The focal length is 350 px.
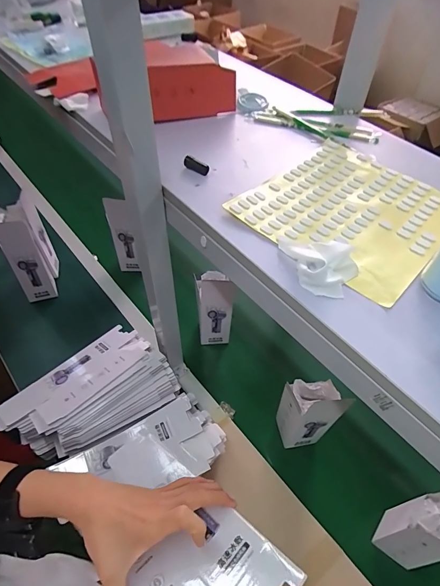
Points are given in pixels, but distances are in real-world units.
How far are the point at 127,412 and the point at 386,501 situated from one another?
1.829 ft

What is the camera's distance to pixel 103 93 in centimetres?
60.5

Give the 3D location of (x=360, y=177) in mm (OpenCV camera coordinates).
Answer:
(204, -163, 534)

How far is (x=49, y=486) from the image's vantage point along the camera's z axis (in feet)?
1.207

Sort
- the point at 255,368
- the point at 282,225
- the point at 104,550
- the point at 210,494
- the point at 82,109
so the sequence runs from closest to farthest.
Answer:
the point at 104,550 < the point at 210,494 < the point at 282,225 < the point at 82,109 < the point at 255,368

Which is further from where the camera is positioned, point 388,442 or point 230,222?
point 388,442

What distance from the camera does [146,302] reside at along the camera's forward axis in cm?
106.8

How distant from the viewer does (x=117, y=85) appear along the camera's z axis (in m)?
0.588

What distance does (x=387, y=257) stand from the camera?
42.1cm

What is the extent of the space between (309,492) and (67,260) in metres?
0.922

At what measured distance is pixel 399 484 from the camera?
2.213ft

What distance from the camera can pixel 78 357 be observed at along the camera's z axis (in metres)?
0.769

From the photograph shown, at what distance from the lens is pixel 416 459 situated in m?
0.673

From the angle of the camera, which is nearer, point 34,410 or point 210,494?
point 210,494

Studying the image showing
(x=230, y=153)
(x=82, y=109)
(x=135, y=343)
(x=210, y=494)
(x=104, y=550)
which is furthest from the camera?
(x=135, y=343)

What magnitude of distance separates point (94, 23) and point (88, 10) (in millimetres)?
31

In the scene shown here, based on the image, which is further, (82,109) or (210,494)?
(82,109)

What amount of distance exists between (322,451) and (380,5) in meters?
0.792

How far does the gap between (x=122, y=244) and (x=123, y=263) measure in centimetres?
7.4

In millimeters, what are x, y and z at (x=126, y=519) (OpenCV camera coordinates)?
(-97, 234, 338)

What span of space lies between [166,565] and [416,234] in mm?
486

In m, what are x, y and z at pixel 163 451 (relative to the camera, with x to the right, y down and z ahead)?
(-0.103, 0.292, 0.612)

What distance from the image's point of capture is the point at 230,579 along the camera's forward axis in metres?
0.319
